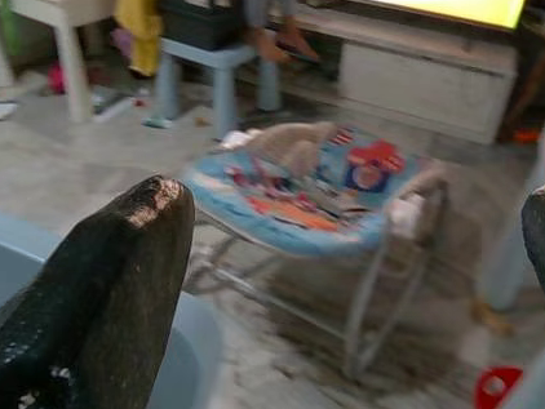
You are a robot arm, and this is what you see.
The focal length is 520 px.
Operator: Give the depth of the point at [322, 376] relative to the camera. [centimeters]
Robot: 101.1
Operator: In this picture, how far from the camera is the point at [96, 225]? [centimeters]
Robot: 7.7
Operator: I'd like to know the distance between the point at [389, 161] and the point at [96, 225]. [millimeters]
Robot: 1215
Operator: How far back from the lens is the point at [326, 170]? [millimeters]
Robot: 1289
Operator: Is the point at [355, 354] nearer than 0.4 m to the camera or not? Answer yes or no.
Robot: no
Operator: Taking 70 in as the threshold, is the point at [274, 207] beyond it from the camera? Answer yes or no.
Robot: no
